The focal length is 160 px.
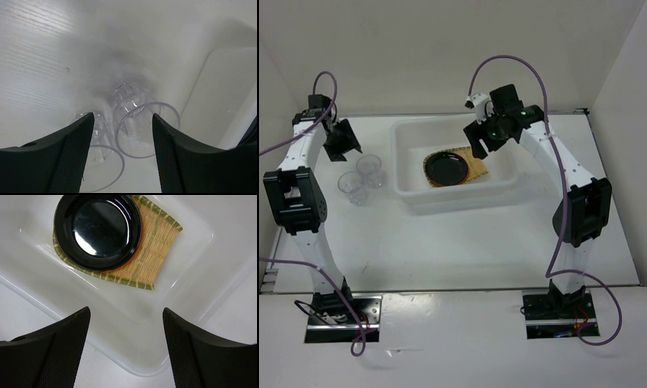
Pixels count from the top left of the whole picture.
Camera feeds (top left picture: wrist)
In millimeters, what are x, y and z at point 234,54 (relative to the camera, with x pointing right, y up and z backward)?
(137, 57, -202)

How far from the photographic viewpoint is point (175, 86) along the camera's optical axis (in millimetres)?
277

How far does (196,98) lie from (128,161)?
18.7cm

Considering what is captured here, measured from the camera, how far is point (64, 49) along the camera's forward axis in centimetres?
20.5

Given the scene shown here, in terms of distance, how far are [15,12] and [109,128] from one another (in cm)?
20.6

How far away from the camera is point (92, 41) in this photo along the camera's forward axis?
211mm

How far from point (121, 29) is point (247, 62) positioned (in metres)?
0.159

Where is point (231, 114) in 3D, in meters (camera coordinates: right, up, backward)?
(0.121, -0.019, -0.184)

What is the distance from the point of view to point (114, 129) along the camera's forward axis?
0.285m

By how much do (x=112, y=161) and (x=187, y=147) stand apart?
276 millimetres

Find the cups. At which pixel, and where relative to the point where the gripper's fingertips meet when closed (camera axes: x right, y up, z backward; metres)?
(100,132), offset (-0.043, -0.045, -0.130)

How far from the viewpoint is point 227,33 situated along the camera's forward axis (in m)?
0.258

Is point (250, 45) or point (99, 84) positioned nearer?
point (99, 84)

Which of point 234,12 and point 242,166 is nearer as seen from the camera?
point 242,166

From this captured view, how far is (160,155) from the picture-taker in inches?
4.13

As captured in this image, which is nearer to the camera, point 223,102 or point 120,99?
point 223,102

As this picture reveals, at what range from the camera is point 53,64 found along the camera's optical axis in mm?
210

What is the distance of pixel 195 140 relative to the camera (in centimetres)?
8.5
